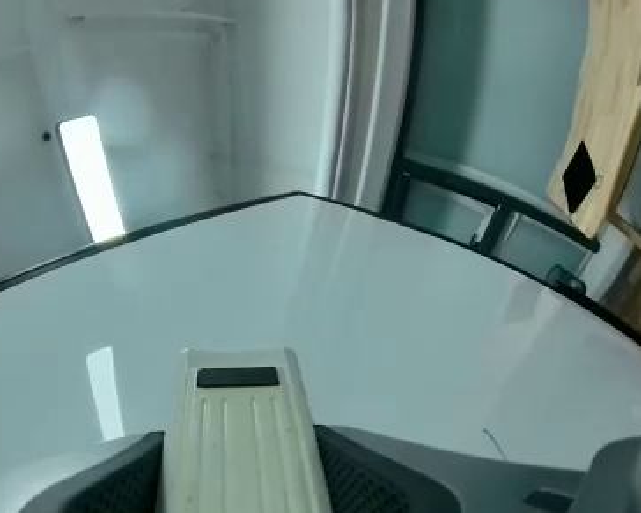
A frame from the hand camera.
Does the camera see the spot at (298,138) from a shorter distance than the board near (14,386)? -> nope
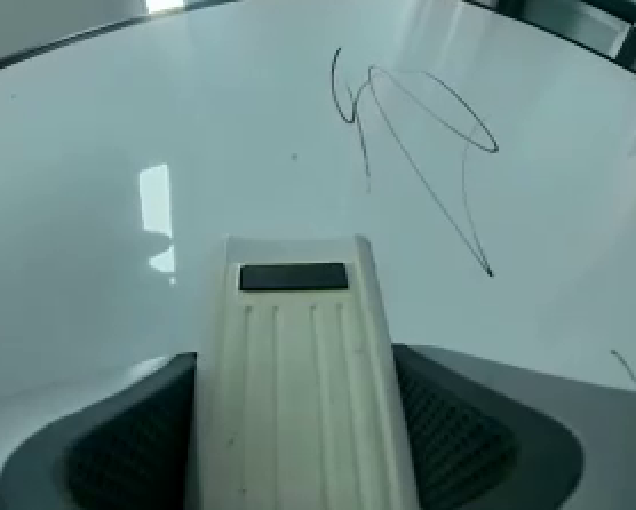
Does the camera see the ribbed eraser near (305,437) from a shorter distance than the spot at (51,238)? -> yep
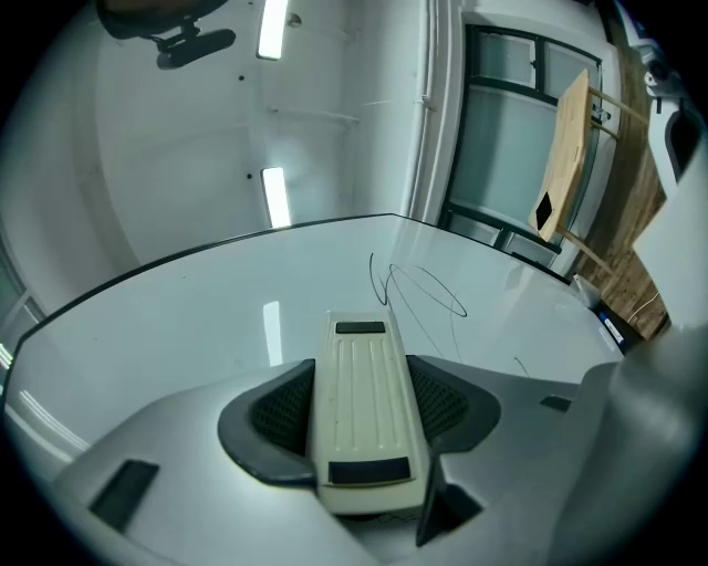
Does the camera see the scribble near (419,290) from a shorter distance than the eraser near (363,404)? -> nope
